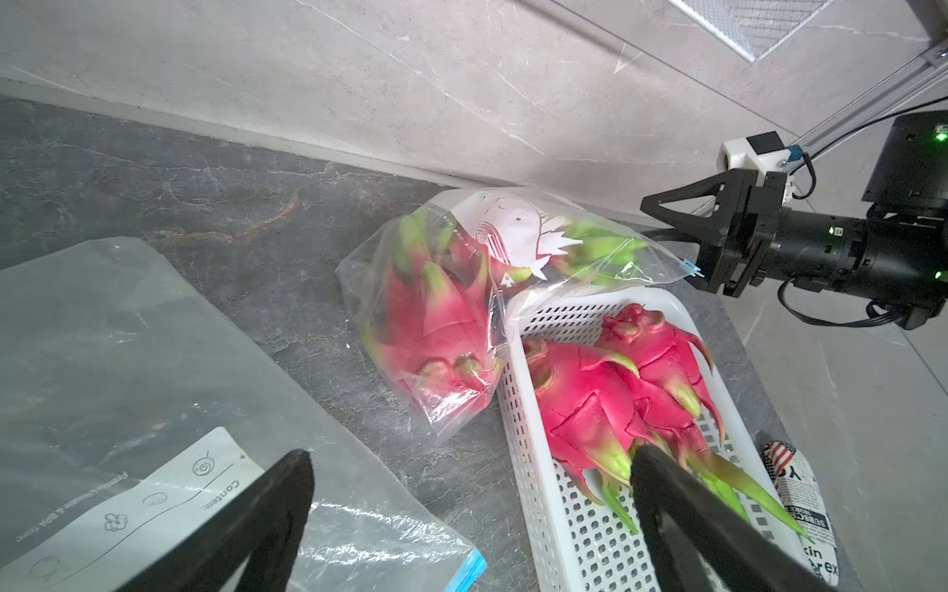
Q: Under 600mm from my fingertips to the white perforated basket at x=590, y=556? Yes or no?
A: yes
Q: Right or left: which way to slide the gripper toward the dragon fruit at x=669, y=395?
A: The side of the gripper that the dragon fruit at x=669, y=395 is on is the right.
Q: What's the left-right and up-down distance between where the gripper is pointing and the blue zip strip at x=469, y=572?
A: Centering the claw on the blue zip strip at x=469, y=572 means moving it 3mm to the left and 242mm down.
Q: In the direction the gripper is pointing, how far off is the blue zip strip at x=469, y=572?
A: Looking down the gripper's axis, the fingertips are behind the blue zip strip at x=469, y=572 by 83mm.
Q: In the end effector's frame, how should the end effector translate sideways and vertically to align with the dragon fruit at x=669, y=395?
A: The sideways and vertical offset from the gripper's axis to the dragon fruit at x=669, y=395 is 185mm to the right and 141mm down.
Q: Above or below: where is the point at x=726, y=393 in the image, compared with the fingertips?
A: The point at x=726, y=393 appears above the fingertips in the image.
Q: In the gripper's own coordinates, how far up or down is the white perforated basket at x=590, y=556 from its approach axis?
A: The TCP, moving up or down in the gripper's own frame to center on the white perforated basket at x=590, y=556, needs to go 284mm down.
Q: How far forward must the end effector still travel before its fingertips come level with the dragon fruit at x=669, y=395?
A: To be level with the dragon fruit at x=669, y=395, the gripper must still advance 171mm.
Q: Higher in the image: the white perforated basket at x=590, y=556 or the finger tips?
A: The finger tips are higher in the image.
